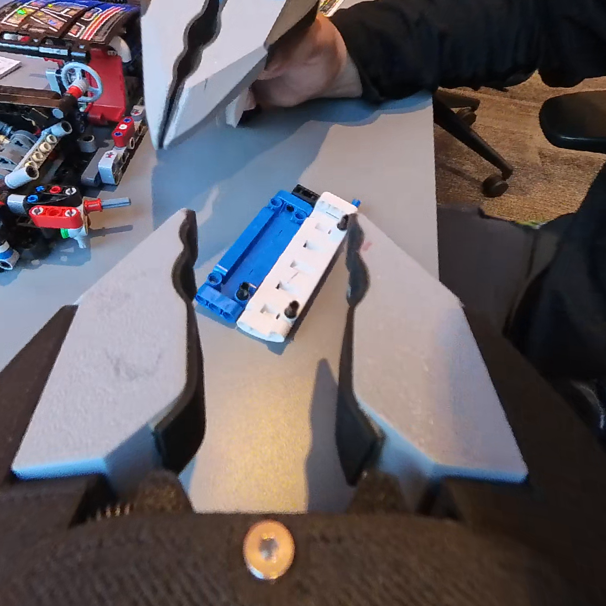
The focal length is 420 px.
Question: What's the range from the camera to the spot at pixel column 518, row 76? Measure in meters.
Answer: 0.351 meters.

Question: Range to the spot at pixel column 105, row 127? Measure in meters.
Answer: 0.260 meters.

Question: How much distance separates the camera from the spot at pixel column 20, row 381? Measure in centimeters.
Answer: 7.4 centimeters.

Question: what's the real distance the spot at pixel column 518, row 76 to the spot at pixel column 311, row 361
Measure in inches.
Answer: 12.6 inches.

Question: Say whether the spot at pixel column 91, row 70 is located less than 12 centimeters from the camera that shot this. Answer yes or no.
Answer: No.

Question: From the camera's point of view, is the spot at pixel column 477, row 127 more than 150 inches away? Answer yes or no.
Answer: No.

